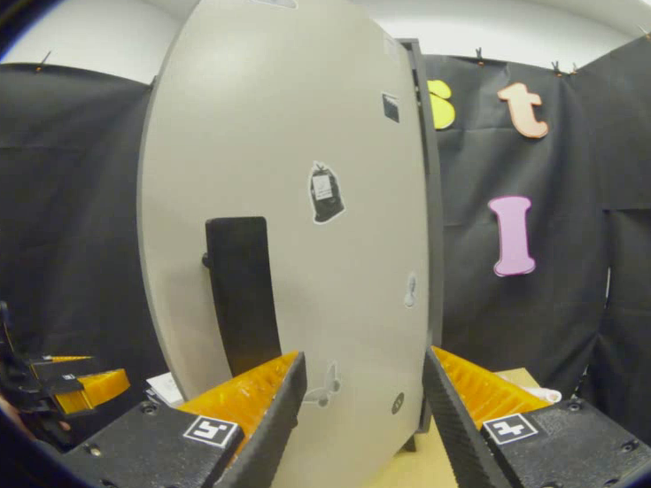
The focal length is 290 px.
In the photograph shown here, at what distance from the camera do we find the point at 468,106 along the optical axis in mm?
778

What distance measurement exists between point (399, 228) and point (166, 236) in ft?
0.791

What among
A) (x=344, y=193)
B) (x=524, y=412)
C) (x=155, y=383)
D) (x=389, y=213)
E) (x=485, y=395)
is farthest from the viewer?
(x=155, y=383)

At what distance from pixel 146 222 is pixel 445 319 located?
2.902ft

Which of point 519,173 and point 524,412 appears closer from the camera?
point 524,412

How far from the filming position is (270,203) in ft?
0.584

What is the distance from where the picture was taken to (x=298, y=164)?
19.5 centimetres

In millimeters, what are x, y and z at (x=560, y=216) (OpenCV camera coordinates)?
(762, -106, 691)

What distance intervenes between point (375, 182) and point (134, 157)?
102.4 centimetres

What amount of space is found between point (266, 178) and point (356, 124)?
0.125 meters

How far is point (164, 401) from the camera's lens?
48.4 centimetres

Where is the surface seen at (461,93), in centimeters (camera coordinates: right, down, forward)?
(46.1, -60.7, 78.0)

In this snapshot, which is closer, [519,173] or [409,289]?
[409,289]

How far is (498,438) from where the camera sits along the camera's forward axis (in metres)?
0.055

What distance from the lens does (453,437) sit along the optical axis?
0.078m

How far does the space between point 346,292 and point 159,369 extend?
103.9 centimetres

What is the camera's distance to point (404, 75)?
323 mm

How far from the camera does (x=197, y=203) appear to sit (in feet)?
0.457

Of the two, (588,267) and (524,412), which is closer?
(524,412)

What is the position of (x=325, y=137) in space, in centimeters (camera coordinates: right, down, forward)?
(-0.2, -9.7, 21.5)

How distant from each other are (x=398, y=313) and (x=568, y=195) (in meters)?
0.857

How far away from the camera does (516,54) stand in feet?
2.256

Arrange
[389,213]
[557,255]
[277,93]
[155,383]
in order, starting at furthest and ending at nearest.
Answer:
[557,255], [155,383], [389,213], [277,93]
